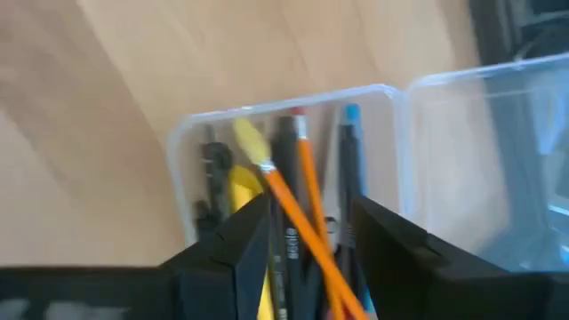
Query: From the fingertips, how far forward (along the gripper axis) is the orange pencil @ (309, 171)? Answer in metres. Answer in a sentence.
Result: In the pointing direction, the distance still to close between the jaws and the orange pencil @ (309, 171) is 0.051 metres.
